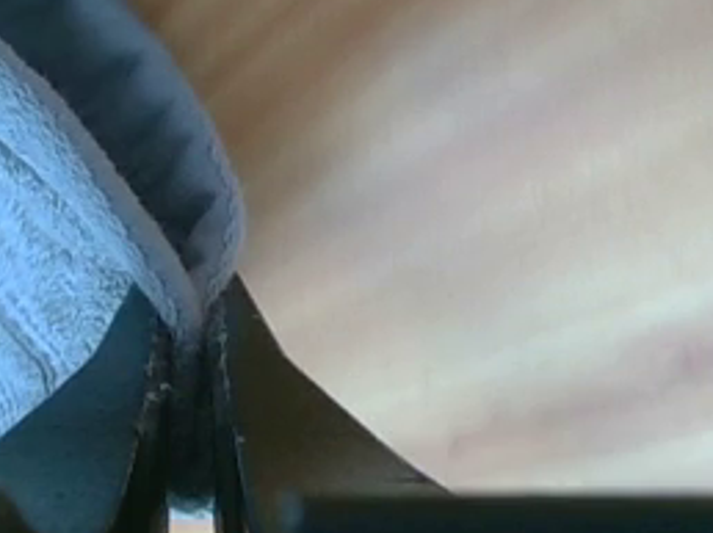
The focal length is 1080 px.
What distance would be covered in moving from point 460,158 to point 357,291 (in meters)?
0.038

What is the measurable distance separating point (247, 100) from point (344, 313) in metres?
0.049

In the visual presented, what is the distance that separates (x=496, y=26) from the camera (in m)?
0.133

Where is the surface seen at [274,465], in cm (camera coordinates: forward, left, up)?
(8.3, 0.6, -1.5)

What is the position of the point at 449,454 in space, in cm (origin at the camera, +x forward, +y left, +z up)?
(21.5, -1.7, -3.5)

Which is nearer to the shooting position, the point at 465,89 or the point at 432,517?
the point at 432,517

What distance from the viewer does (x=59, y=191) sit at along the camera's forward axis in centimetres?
15.6

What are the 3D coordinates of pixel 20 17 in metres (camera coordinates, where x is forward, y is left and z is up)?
(0.142, 0.047, 0.035)

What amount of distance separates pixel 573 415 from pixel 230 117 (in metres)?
0.082

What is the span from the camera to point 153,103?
0.485 feet

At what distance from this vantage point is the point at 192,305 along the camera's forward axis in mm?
127

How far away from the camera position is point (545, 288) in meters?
0.169

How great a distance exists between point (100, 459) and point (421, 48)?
7.5 cm

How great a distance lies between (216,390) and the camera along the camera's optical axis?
0.101 meters

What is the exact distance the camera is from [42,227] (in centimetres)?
16.7

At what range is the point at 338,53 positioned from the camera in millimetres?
142

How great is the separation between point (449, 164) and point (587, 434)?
0.067m

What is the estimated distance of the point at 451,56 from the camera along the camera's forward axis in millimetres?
138

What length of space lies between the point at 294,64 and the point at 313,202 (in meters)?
0.028
